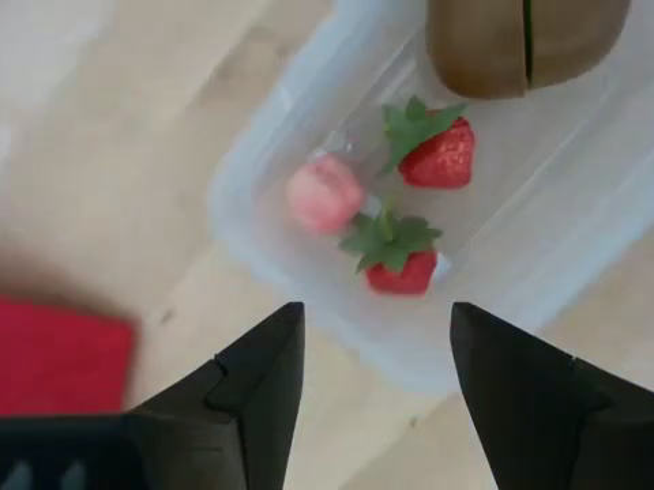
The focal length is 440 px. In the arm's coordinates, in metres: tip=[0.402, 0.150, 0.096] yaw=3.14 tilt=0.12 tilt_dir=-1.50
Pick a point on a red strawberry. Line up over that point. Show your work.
Red strawberry: at (406, 283)
Going straight down, the gripper lands at: (368, 254)
Error right in the image: about 0.016 m
Error up in the image: about -0.012 m
Image right, in the arm's axes = (cos(yaw), sin(yaw)) = (cos(3.14), sin(3.14)) = (-1.000, 0.002)
Image up, in the arm's axes = (-sin(yaw), cos(yaw)) = (-0.002, -1.000)
Move = error right * image right + error up * image up = 0.016 * (-1.000, 0.002) + (-0.012) * (-0.002, -1.000) = (-0.016, 0.012) m
Goal = tip + move = (0.402, 0.150) + (-0.016, 0.012) = (0.386, 0.162) m
Length of the move = sqrt((-0.016)^2 + 0.012^2) = 0.02000 m
Already lined up (within 0.02 m)? 0.02000 >= 0.02, so no
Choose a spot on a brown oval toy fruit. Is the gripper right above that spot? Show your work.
Brown oval toy fruit: at (511, 46)
Going straight down, the gripper lands at: (368, 254)
Error right in the image: about 0.044 m
Error up in the image: about 0.074 m
Image right, in the arm's axes = (cos(yaw), sin(yaw)) = (cos(3.14), sin(3.14)) = (-1.000, 0.002)
Image up, in the arm's axes = (-sin(yaw), cos(yaw)) = (-0.002, -1.000)
Move = error right * image right + error up * image up = 0.044 * (-1.000, 0.002) + 0.074 * (-0.002, -1.000) = (-0.044, -0.074) m
Goal = tip + move = (0.402, 0.150) + (-0.044, -0.074) = (0.358, 0.076) m
Length of the move = sqrt((-0.044)^2 + (-0.074)^2) = 0.086 m
Lined up (within 0.02 m)? 0.086 >= 0.02, so no
